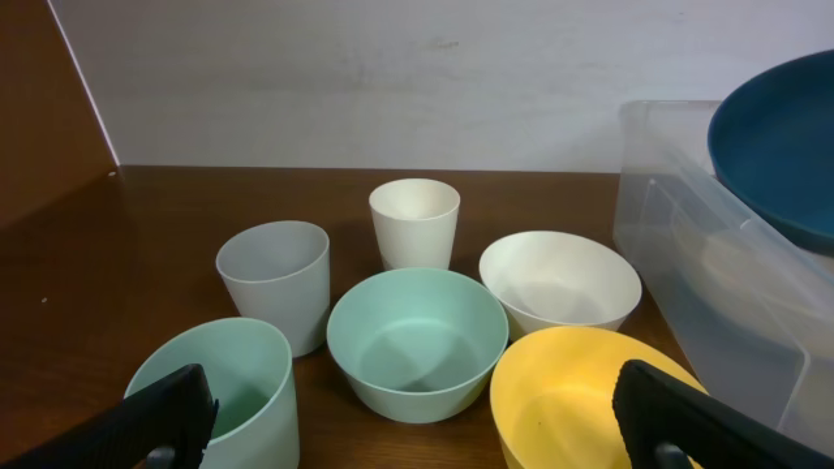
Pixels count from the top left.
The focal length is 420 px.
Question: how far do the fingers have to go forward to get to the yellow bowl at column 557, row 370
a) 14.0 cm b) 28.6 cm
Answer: a)

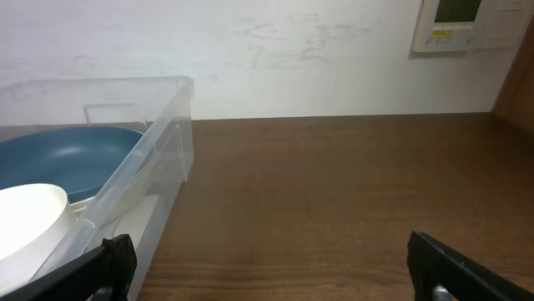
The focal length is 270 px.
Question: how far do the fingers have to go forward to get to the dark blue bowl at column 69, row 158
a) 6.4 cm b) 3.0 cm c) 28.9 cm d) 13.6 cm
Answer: c)

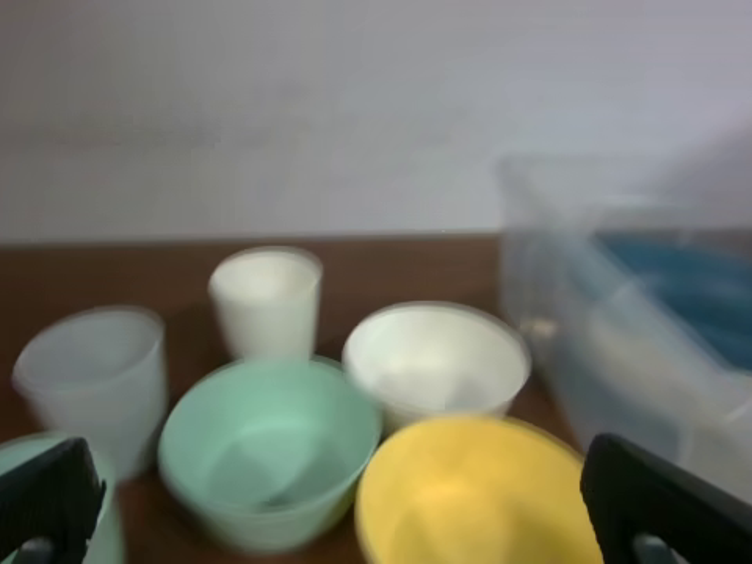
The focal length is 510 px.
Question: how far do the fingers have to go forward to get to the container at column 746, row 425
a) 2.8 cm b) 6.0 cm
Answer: b)

